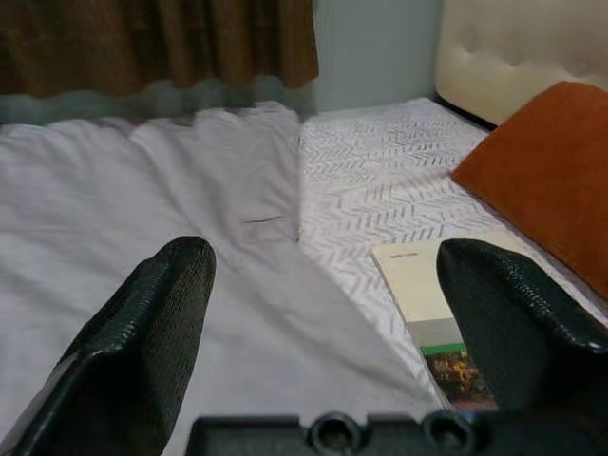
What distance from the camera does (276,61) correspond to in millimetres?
950

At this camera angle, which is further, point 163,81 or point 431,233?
point 163,81

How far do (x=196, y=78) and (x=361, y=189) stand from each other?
1.684 ft

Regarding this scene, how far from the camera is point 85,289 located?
18.51 inches

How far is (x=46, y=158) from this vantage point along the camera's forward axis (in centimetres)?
81.0

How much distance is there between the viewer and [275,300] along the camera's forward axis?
0.454 meters

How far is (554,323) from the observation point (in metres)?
0.063

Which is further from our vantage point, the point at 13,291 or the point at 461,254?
the point at 13,291

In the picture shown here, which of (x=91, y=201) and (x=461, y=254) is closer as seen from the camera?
(x=461, y=254)

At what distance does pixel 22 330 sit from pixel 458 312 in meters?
0.484

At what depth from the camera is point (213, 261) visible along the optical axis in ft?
0.359

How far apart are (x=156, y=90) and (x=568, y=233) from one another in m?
0.932

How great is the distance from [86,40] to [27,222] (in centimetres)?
44.0

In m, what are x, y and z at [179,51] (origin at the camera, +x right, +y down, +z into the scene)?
(-0.282, -0.387, 0.860)

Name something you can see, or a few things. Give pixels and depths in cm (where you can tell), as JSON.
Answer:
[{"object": "orange pillow", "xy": [542, 161], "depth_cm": 55.0}, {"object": "cream padded headboard", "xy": [514, 47], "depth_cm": 77.5}, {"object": "book", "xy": [427, 284]}]

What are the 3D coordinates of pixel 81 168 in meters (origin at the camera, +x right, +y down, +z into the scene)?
(-0.450, -0.111, 0.771)

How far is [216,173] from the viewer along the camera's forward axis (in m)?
0.725

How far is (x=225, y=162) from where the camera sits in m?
0.768
